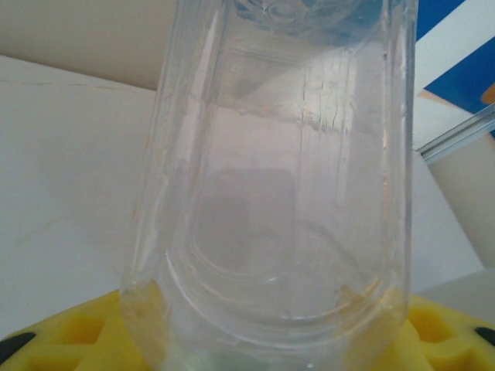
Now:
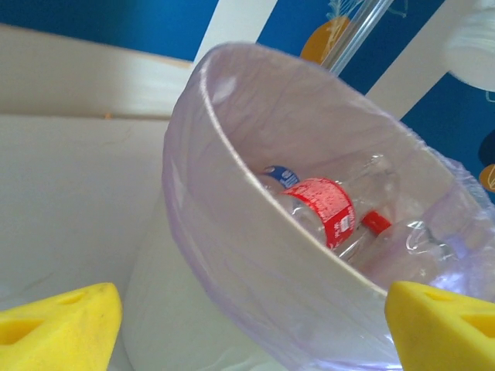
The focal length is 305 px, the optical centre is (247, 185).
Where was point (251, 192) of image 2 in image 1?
moved
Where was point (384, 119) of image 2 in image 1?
out of view
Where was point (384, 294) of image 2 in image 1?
moved
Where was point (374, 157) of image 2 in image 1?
out of view
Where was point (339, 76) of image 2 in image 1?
out of view
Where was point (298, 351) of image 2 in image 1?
out of view
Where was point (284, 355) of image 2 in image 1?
out of view
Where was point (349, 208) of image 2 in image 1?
out of view
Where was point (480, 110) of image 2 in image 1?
out of view
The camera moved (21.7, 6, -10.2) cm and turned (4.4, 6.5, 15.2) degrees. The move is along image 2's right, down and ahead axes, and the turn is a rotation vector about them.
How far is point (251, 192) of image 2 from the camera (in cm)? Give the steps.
Match in image 1: it moved, so can't triangulate
Estimated depth ≈ 13.0 cm
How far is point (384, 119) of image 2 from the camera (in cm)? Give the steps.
Match in image 1: out of view, so can't triangulate
Estimated depth ≈ 32.1 cm
